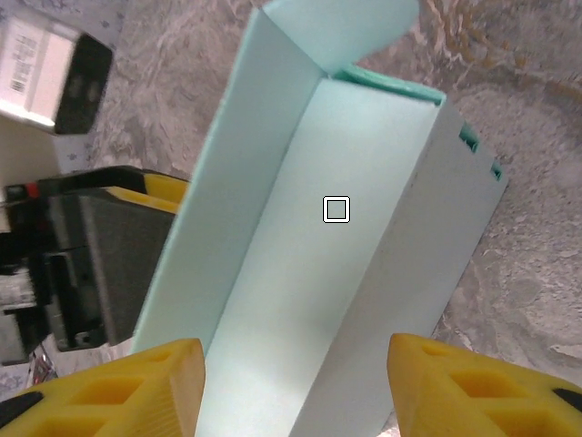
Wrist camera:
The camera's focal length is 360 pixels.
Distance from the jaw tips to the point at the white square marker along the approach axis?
2.5 cm
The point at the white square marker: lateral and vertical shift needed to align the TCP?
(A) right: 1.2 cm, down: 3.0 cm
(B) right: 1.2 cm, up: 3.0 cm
(B)
